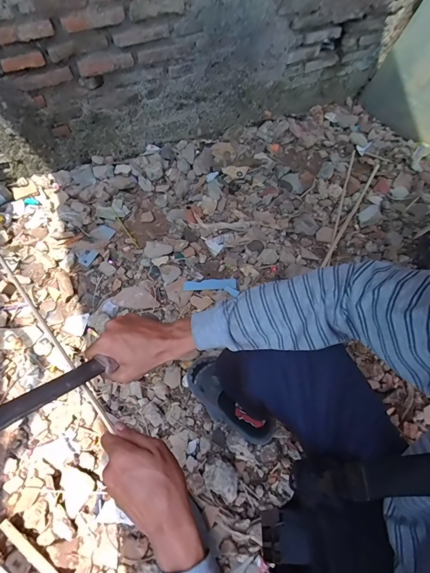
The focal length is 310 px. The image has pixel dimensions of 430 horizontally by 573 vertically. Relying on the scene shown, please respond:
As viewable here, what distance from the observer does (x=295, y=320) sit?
42.7 cm

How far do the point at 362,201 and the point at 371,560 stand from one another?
1457mm

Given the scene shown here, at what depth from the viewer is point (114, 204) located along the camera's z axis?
1401 millimetres

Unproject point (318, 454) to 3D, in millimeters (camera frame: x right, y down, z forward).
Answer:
(159, 258, 484)

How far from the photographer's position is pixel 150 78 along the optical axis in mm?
1404

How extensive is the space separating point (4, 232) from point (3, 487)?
89.7cm

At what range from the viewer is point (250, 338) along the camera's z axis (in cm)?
45.3

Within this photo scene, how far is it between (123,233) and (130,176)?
349mm

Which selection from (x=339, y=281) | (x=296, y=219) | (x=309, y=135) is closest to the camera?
(x=339, y=281)

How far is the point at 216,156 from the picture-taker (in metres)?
1.600

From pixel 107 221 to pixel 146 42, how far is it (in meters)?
0.750

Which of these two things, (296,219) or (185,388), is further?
(296,219)

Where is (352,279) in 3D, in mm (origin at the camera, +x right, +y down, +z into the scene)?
(173, -8, 396)

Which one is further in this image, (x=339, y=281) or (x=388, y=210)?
(x=388, y=210)

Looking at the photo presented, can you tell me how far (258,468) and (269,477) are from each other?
3.7 centimetres

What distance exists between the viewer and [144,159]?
1.576 metres

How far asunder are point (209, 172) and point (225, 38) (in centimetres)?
59.1

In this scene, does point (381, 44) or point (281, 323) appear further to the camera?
point (381, 44)

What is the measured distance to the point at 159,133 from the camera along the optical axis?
1.606m

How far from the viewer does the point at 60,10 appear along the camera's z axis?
111.0 centimetres

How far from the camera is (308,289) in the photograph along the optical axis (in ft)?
1.370

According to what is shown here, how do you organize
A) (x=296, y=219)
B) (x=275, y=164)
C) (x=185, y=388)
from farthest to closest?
(x=275, y=164)
(x=296, y=219)
(x=185, y=388)

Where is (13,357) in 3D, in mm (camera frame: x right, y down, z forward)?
(-660, 234, 1033)
